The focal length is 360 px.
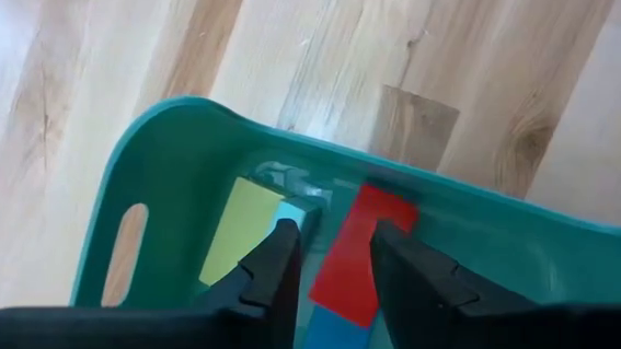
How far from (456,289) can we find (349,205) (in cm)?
12.0

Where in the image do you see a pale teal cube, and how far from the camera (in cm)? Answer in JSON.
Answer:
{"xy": [292, 210], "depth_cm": 16.8}

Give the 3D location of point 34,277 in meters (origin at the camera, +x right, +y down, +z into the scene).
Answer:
(-0.183, 0.068, 0.227)

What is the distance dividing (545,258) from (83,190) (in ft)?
0.861

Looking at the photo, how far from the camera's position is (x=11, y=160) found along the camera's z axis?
22.8 centimetres

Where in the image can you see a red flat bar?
(358, 254)

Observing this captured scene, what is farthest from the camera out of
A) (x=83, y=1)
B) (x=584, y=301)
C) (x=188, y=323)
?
(x=83, y=1)

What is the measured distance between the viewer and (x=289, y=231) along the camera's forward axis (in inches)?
3.77

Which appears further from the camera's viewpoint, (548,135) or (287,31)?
(287,31)

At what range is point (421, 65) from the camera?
0.598 feet

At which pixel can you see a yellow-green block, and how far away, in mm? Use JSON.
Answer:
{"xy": [238, 228], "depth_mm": 181}

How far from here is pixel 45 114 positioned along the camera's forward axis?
8.77 inches

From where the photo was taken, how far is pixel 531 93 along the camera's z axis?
0.174m

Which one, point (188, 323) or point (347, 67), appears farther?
point (347, 67)

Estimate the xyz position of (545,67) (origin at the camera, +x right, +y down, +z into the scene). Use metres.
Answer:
(0.113, -0.052, 0.172)

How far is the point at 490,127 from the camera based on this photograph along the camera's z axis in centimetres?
17.7

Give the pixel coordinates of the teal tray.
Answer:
(183, 140)

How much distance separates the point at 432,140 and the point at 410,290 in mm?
121

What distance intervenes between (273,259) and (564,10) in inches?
7.35

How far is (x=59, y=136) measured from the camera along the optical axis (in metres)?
0.221

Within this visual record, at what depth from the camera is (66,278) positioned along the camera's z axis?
0.223 meters
